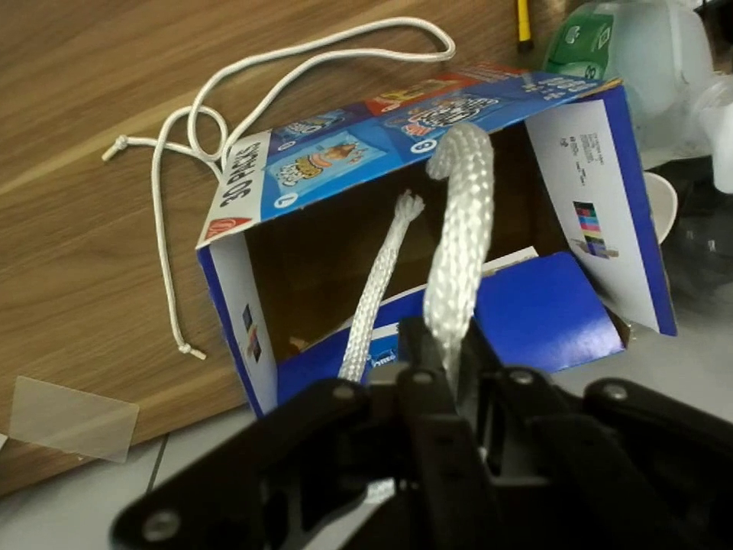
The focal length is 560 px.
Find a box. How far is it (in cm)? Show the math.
Pixel: (321, 173)
Opposite edges: (204, 270), (643, 186)
Size in pixels = √((643 − 204)² + (270 − 186)²) = 447 px
Real size ≈ 25.0 cm
Distance from the camera = focal length × real size / size in pixels = 560 × 25.0 / 447 = 31.3 cm
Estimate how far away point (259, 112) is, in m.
0.501
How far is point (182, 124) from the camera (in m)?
0.509
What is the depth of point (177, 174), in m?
0.529
